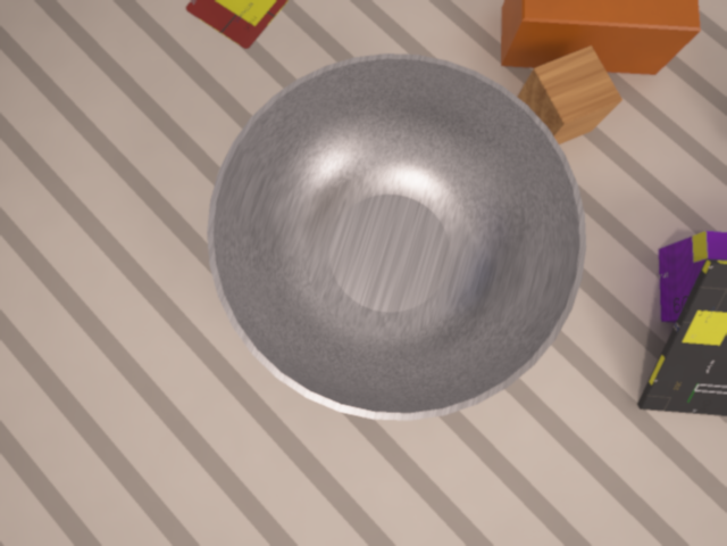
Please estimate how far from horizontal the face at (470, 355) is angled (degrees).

55

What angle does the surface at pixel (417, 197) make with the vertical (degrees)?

81

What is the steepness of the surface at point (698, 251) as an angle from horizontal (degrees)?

90

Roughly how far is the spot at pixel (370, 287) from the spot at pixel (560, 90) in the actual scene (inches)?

6.1

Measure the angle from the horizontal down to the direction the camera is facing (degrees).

79

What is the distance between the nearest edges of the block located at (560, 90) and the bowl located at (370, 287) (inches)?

1.2

